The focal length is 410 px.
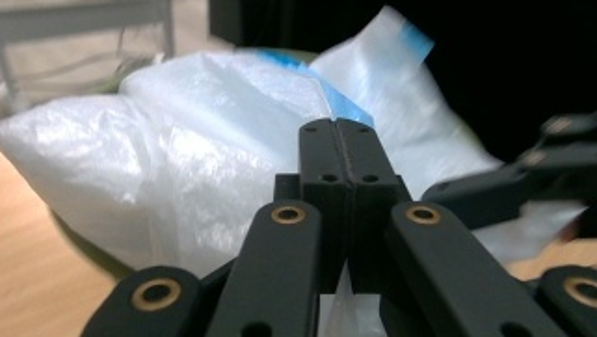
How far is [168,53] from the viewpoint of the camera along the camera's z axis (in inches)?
83.53

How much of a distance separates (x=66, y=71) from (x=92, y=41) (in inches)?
17.22

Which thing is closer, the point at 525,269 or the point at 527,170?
the point at 527,170

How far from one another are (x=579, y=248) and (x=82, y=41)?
8.631 ft

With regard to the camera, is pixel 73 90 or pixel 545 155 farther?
pixel 73 90

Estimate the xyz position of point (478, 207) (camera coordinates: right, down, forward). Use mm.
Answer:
(69, 15, 151)

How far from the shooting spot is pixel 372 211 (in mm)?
86

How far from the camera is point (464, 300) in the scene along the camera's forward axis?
5.4 cm

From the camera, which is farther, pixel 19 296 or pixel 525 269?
pixel 525 269

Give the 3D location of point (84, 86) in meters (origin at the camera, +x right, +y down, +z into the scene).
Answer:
(-1.022, -0.393, 1.945)

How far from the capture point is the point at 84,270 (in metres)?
0.37

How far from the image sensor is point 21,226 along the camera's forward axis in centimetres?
40.0

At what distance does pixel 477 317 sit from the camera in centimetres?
5.1

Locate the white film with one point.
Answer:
(337,300)

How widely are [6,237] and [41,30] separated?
164.6cm

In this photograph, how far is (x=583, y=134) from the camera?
0.15 m

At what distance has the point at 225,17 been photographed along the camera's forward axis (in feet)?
7.01

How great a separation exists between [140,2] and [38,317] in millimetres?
1910
